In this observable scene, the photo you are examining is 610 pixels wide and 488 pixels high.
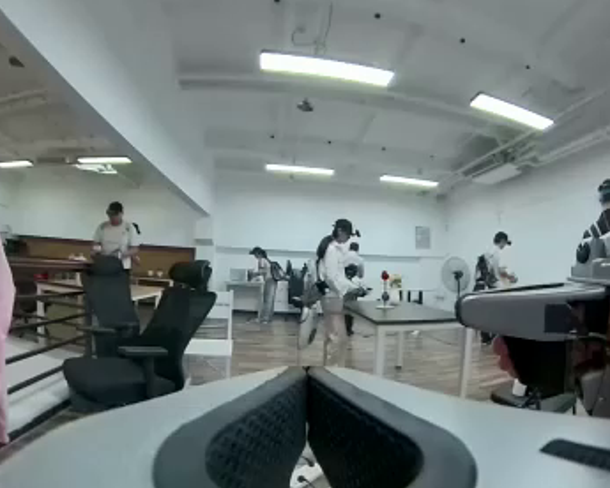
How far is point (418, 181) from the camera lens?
550.7 centimetres

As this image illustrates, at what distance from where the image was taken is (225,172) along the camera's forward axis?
592.4cm

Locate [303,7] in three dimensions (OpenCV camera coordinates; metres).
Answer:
(-0.012, -2.503, 2.253)

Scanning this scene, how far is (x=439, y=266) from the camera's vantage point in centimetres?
619.0

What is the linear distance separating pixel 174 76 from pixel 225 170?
3002 millimetres

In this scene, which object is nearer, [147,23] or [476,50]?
[147,23]

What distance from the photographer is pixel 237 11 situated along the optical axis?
7.477ft

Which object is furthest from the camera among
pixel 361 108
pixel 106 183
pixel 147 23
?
pixel 106 183

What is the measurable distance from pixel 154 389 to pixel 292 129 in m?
4.470

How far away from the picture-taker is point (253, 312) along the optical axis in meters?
5.918

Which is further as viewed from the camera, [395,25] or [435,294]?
[435,294]

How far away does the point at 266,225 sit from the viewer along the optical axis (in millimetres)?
5966

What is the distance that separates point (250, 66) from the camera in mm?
3153

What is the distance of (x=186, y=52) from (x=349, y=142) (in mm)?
3240

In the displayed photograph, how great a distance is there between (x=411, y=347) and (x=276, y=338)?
2214 mm

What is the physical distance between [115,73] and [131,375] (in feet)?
7.945

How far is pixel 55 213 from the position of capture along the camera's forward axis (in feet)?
16.575

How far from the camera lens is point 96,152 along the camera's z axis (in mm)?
4824

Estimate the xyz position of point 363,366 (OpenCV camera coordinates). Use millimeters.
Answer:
(782, 1652, 3359)

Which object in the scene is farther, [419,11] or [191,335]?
[419,11]

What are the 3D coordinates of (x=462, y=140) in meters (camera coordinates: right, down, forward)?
(2.956, -1.929, 4.383)

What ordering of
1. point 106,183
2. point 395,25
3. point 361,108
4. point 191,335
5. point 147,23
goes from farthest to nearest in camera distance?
point 106,183, point 361,108, point 395,25, point 147,23, point 191,335

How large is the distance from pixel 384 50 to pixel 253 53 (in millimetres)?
1648
